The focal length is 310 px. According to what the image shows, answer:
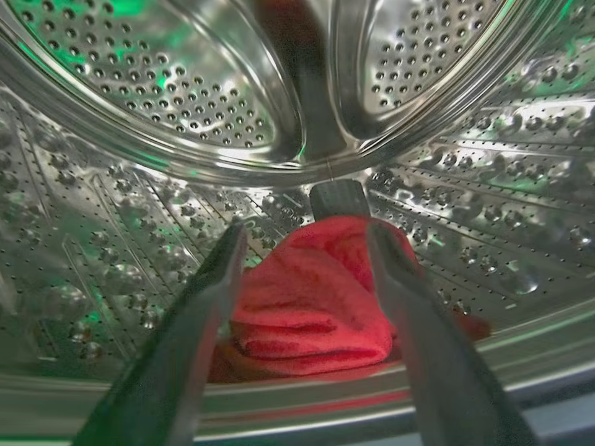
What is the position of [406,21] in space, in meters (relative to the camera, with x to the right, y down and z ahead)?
(0.109, -0.203, 0.293)

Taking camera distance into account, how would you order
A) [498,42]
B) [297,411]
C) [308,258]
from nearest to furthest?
[297,411] < [308,258] < [498,42]

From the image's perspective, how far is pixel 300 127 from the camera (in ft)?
1.22

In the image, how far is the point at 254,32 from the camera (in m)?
0.30

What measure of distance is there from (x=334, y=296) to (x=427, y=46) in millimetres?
288

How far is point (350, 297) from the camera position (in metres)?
0.20

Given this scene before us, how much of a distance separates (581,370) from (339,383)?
0.373ft

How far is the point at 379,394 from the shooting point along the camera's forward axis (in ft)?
0.53

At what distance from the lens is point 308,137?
14.97 inches

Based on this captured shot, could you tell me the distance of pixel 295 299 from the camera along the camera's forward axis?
0.666 ft

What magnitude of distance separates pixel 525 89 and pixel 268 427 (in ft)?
1.20

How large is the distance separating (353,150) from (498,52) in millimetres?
186

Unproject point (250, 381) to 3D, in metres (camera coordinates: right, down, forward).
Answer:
(-0.026, 0.090, 0.175)

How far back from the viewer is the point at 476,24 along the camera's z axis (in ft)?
0.96

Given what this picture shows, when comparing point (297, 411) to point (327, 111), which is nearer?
point (297, 411)

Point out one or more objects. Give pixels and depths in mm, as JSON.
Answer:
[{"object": "plain red garment", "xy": [315, 297], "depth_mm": 201}]

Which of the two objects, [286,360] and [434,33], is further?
[434,33]

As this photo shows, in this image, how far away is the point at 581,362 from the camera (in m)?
0.13
